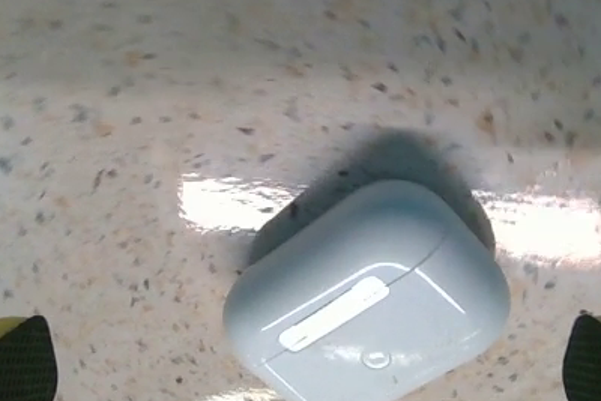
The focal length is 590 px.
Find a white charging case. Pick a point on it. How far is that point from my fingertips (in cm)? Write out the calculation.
Where the fingertips would meet: pixel (308, 347), depth: about 9.3 cm
White charging case: pixel (365, 299), depth: about 11.7 cm
Forward = object depth - fingertip depth = 11.7 - 9.3 = 2.4 cm
Right of the fingertips: about 1.2 cm
Down from the fingertips: about -0.1 cm
Distance = sqrt(forward^2 + right^2 + down^2) = sqrt(2.4^2 + 1.2^2 + (-0.1)^2) = 2.7 cm
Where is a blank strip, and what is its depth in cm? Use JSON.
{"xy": [335, 314], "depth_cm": 11.9}
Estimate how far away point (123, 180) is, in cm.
14.0
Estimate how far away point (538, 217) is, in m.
0.127
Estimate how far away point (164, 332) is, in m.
0.156
